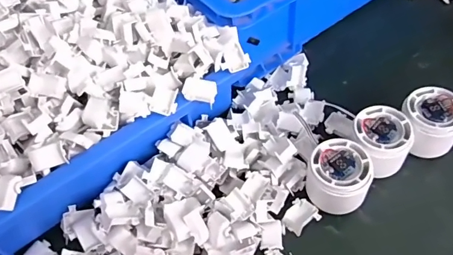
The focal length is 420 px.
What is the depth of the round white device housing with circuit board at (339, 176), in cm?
40.3
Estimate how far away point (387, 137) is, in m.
0.398
